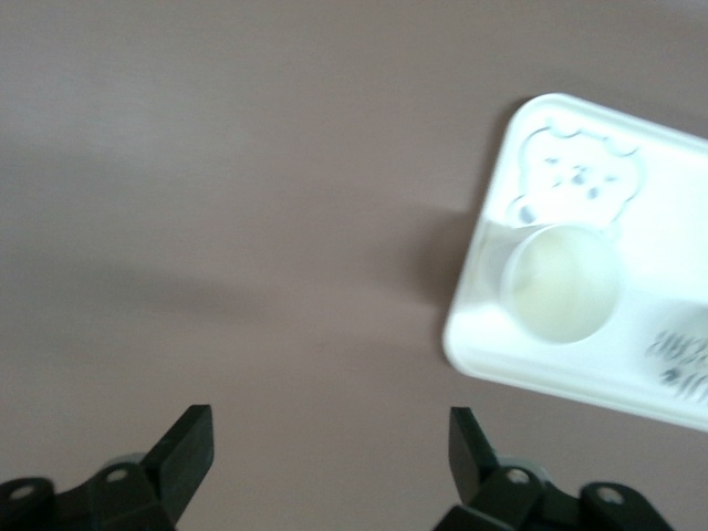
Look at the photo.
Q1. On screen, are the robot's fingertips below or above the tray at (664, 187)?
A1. below

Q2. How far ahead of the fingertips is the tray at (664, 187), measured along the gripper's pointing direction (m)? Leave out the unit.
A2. 0.180

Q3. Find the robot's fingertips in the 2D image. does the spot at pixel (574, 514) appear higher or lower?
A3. lower

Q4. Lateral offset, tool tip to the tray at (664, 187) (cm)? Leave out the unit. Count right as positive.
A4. 25.1

